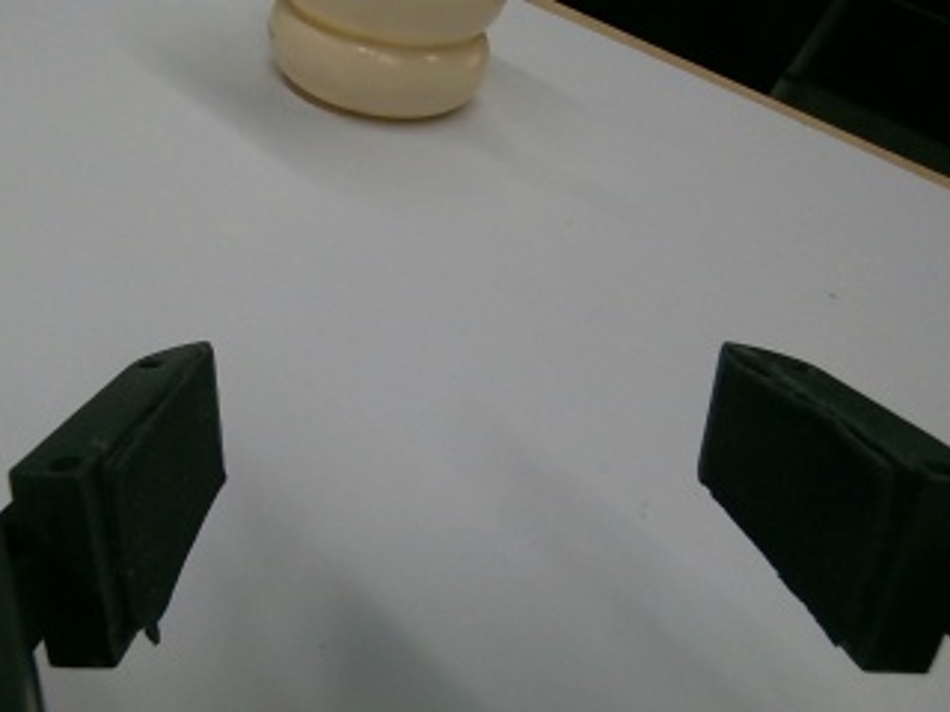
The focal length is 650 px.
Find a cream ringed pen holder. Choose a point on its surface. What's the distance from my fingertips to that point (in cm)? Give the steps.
Where the fingertips would meet: at (456, 405), depth ~ 11.2 cm
Cream ringed pen holder: at (387, 57), depth ~ 26.2 cm
Forward = object depth - fingertip depth = 26.2 - 11.2 = 15.0 cm
Right of the fingertips ~ -1.6 cm
Down from the fingertips ~ -13.1 cm
Total distance = sqrt(forward**2 + right**2 + down**2) = sqrt(15.0**2 + (-1.6)**2 + (-13.1)**2) = 20.0 cm
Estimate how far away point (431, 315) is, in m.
0.20
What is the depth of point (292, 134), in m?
0.26
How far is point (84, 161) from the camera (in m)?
0.23
